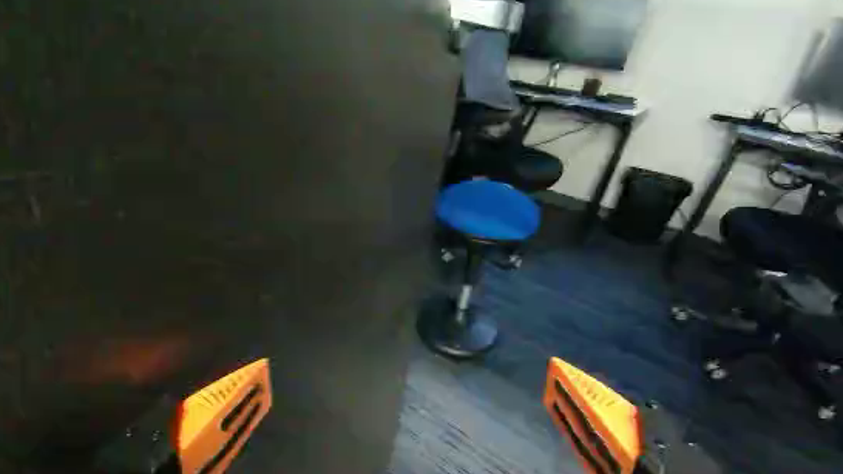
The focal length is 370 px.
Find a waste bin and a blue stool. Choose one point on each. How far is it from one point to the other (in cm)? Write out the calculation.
Waste bin: at (652, 196), depth ≈ 228.2 cm
Blue stool: at (490, 216), depth ≈ 108.3 cm
Offset across the image ≈ 135.3 cm
Depth offset = 228.2 - 108.3 = 119.9 cm
Total distance = sqrt(offset across the image^2 + depth offset^2) = sqrt(135.3^2 + 119.9^2) = 180.8 cm
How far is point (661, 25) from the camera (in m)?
2.090
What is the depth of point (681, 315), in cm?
173.5
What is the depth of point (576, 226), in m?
2.526
